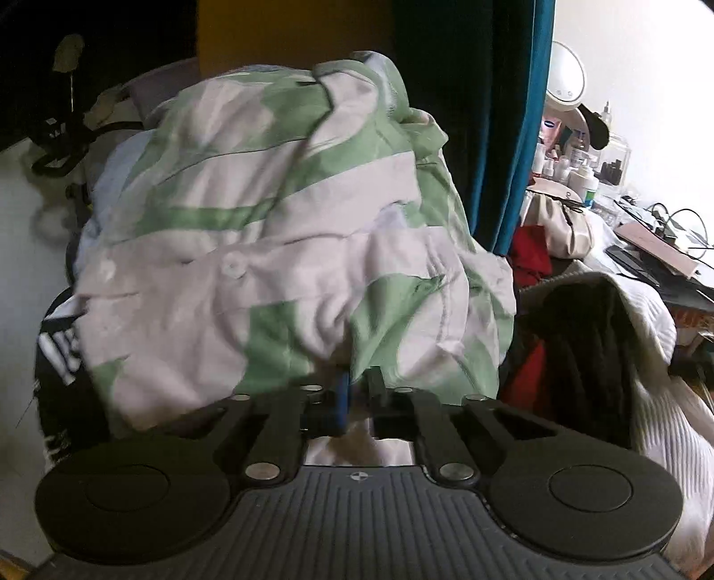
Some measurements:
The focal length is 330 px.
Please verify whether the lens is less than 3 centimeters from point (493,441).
no
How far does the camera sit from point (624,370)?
20.6 centimeters
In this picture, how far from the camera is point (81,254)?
22.9 centimeters
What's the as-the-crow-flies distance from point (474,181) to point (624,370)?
23.6 centimeters
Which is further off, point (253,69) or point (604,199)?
point (604,199)
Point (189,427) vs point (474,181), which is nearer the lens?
point (189,427)
